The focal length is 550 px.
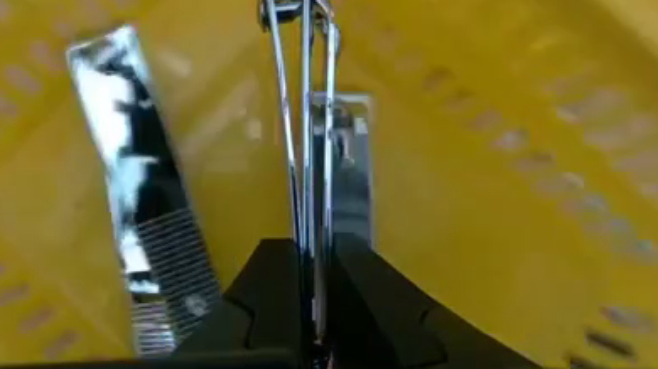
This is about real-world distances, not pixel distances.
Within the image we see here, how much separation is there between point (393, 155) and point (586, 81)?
0.049 m

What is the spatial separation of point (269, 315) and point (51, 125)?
0.081 meters

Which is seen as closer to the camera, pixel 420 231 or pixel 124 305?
pixel 124 305

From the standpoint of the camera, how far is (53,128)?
120mm

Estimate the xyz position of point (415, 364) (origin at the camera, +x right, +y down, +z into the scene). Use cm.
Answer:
(0.9, 2.0, 6.2)

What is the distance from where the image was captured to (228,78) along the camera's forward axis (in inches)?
5.39

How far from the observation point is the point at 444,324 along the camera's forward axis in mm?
72

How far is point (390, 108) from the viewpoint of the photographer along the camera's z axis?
149 millimetres

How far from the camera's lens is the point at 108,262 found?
0.119 meters

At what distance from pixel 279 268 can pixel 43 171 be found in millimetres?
67

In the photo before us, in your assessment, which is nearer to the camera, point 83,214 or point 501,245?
point 83,214

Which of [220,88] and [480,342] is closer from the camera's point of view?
[480,342]

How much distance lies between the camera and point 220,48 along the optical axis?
0.137m

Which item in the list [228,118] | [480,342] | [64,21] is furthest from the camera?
[228,118]

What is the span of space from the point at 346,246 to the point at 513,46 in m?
0.057

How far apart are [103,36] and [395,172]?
8.1cm

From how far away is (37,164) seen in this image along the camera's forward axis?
118 mm

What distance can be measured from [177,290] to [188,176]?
0.027m

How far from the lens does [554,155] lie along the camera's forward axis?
139 millimetres

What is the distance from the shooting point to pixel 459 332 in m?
0.070

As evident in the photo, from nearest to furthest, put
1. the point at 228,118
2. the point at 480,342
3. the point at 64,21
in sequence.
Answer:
1. the point at 480,342
2. the point at 64,21
3. the point at 228,118

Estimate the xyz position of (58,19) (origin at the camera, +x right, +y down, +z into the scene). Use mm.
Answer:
(-58, -36, 110)

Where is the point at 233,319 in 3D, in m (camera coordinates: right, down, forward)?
(-0.012, 0.017, 0.070)
